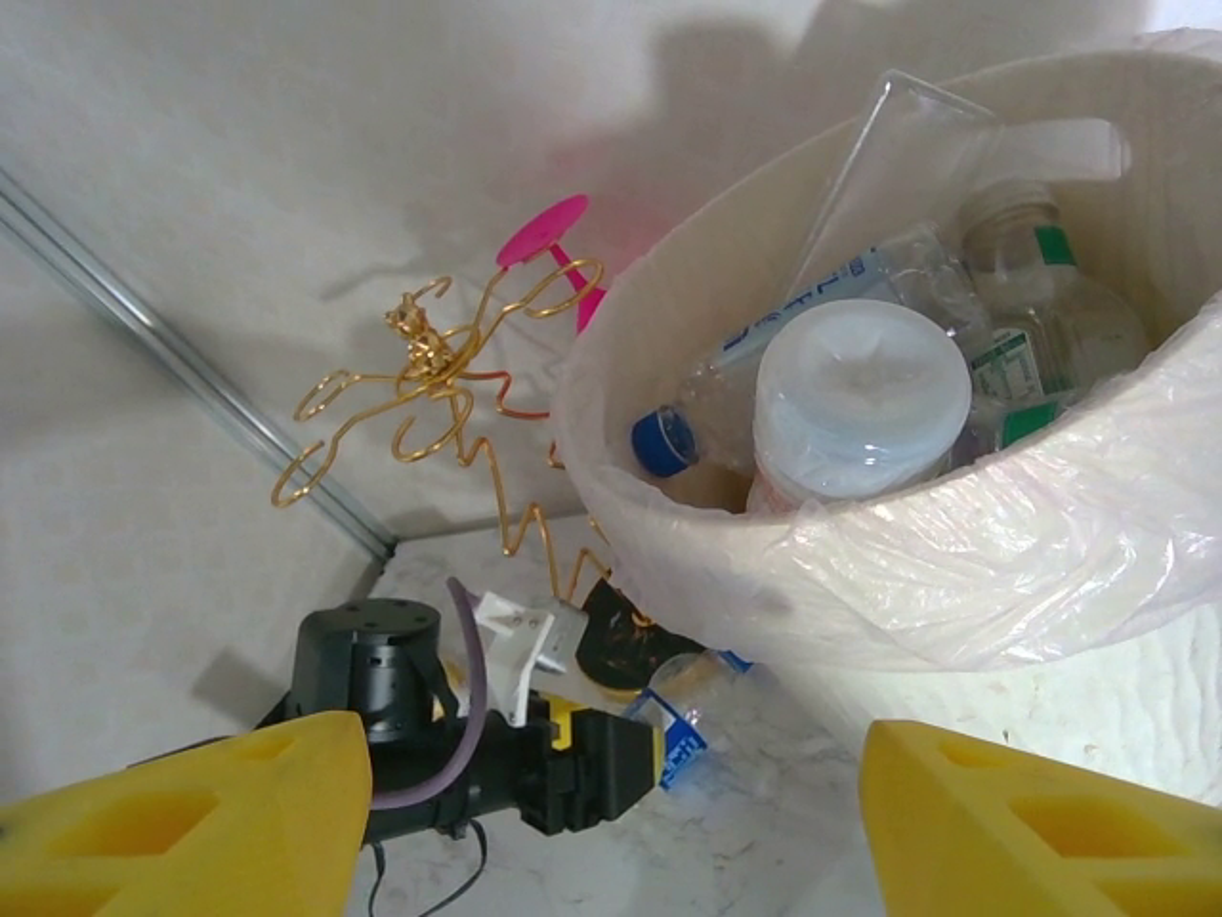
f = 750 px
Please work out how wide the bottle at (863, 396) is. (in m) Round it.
I'd estimate 0.05 m.

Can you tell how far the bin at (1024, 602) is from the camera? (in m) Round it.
About 0.22 m from the camera.

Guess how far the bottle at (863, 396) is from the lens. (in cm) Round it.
It's roughly 20 cm from the lens.

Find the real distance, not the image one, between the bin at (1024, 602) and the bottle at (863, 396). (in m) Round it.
About 0.08 m.

